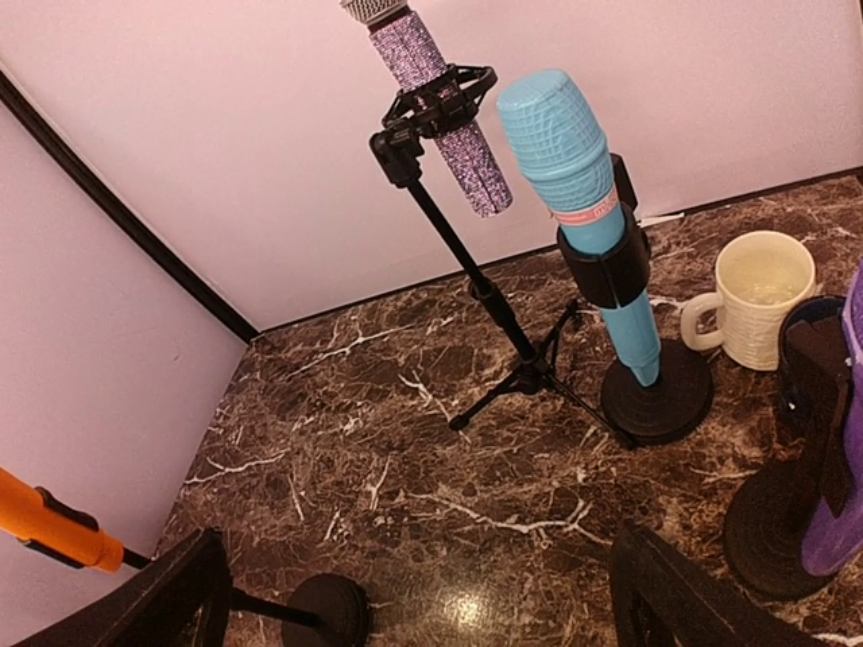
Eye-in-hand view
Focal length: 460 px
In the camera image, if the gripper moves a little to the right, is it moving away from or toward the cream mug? toward
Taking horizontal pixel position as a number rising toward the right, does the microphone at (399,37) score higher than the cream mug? no
